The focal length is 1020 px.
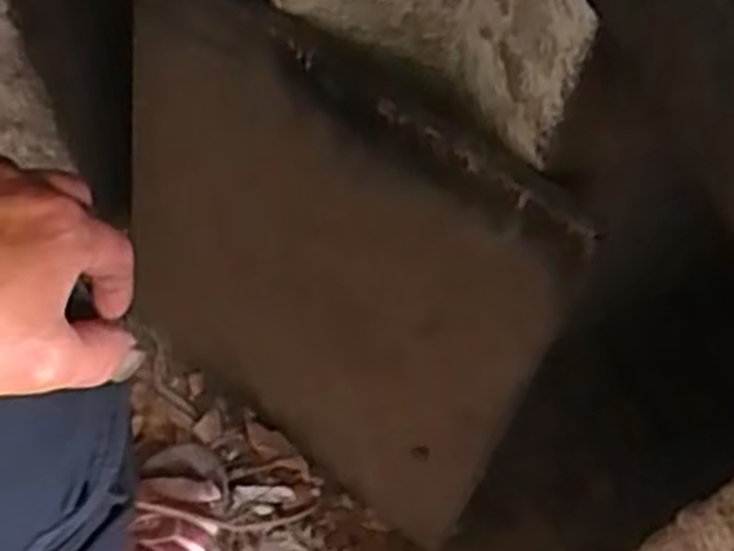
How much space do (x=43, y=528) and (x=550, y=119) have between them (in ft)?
0.827

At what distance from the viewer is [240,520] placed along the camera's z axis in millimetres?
695

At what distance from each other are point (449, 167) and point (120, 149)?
284 millimetres

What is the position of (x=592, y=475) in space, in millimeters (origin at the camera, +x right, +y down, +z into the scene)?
(155, 138, 714)

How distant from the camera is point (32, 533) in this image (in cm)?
36.4

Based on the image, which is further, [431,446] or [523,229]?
[431,446]

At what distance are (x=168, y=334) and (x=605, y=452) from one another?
1.051 ft

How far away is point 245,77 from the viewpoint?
51.8cm

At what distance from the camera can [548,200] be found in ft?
1.474

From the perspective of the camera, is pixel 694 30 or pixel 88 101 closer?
pixel 694 30

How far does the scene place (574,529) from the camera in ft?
2.324

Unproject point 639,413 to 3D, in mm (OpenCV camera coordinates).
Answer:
(185, 94, 706)

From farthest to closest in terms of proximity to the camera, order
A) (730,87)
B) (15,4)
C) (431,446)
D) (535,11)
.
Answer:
(431,446) > (15,4) > (535,11) > (730,87)

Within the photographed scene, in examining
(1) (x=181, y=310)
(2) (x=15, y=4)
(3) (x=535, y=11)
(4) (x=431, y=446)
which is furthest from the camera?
(1) (x=181, y=310)

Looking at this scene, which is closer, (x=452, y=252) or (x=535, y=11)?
(x=535, y=11)

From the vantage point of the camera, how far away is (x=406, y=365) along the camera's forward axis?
574 mm

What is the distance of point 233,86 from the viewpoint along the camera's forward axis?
533 millimetres

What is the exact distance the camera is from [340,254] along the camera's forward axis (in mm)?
560

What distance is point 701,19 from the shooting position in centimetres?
24.4

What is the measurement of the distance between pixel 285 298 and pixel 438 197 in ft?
0.587

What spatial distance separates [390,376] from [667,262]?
214 mm

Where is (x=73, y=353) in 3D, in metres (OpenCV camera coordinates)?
(-0.091, 0.024, 0.317)

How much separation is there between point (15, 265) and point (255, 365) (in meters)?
0.403
